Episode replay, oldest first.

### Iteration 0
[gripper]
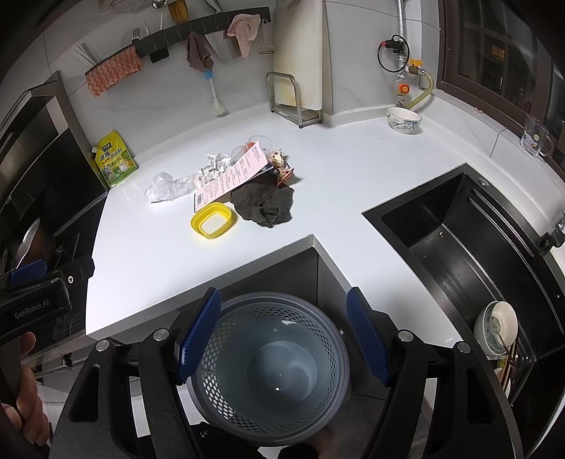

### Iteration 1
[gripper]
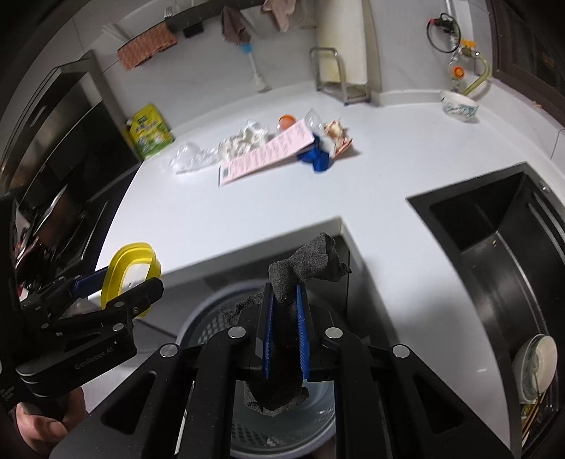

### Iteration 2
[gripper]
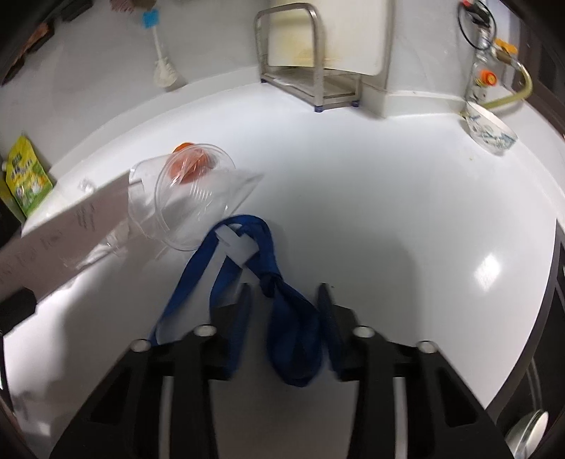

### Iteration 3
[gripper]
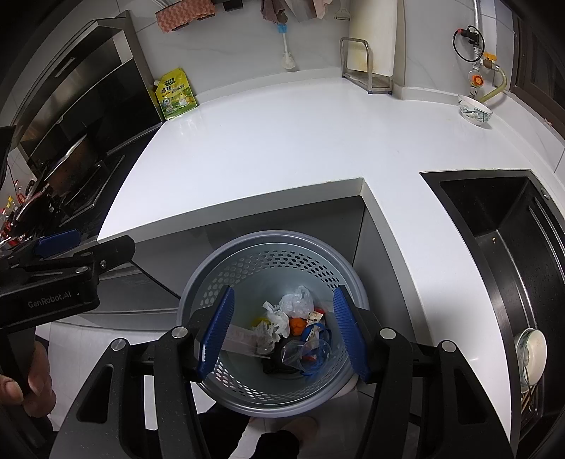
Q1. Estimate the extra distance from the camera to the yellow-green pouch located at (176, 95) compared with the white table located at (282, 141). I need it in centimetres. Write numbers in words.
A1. Twenty-one centimetres.

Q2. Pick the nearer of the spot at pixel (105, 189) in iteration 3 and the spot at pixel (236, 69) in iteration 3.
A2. The spot at pixel (105, 189) in iteration 3.

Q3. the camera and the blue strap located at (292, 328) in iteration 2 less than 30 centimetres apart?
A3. Yes.

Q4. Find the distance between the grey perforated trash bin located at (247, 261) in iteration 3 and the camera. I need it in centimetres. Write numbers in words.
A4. Thirty-seven centimetres.

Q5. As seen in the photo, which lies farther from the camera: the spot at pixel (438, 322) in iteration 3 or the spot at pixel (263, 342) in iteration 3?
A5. The spot at pixel (263, 342) in iteration 3.

